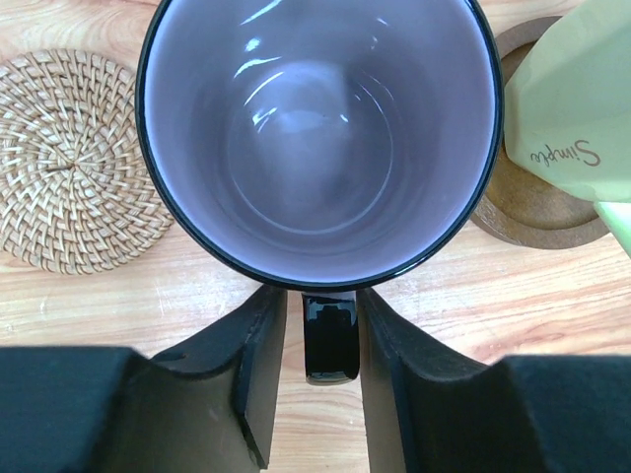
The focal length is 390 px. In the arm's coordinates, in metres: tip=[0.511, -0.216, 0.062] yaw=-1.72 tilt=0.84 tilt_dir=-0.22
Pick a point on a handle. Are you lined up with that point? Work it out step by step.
Handle: at (329, 314)
Spot straight below the gripper: (319, 287)
Offset right in the image ≈ 0.001 m
Offset up in the image ≈ -0.004 m
Image right, in the arm's axes = (cos(yaw), sin(yaw)) = (cos(-1.72), sin(-1.72)) = (-0.149, -0.989)
Image up, in the arm's axes = (-sin(yaw), cos(yaw)) = (0.989, -0.149)
Move = offset right × image right + offset up × image up = 0.001 × (-0.149, -0.989) + (-0.004) × (0.989, -0.149) = (-0.004, 0.000) m
Target = tip + move = (0.511, -0.216) + (-0.004, 0.000) = (0.507, -0.216) m
Length of the move = √((-0.004)² + 0.000²) = 0.004 m
Lined up (within 0.02 m)? 0.004 < 0.02, so yes
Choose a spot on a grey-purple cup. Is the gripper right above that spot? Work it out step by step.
Grey-purple cup: at (320, 135)
Spot straight below the gripper: (319, 287)
Offset right in the image ≈ -0.001 m
Offset up in the image ≈ 0.060 m
Image right, in the arm's axes = (cos(yaw), sin(yaw)) = (cos(-1.72), sin(-1.72)) = (-0.149, -0.989)
Image up, in the arm's axes = (-sin(yaw), cos(yaw)) = (0.989, -0.149)
Move = offset right × image right + offset up × image up = -0.001 × (-0.149, -0.989) + 0.060 × (0.989, -0.149) = (0.059, -0.008) m
Target = tip + move = (0.511, -0.216) + (0.059, -0.008) = (0.570, -0.224) m
Length of the move = √(0.059² + (-0.008)²) = 0.060 m
Lined up (within 0.02 m)? 0.060 ≥ 0.02, so no
